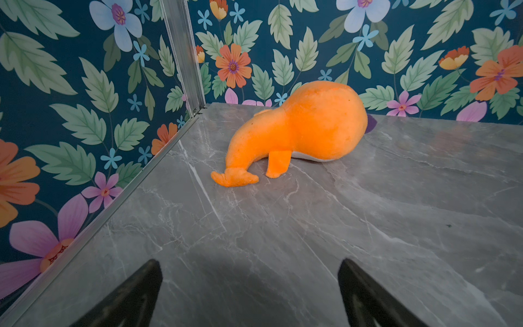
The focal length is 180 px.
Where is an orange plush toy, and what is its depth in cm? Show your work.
Pixel: (315, 128)
Edges: (228, 150), (364, 108)
Apparent size = √((364 − 228)² + (150 − 108)²) = 142 px
Actual size ≈ 18.2 cm
Distance = focal length × actual size / apparent size = 180 × 18.2 / 142 = 23.1 cm
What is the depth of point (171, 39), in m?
0.379
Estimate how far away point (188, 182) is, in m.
0.265
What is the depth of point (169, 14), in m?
0.367
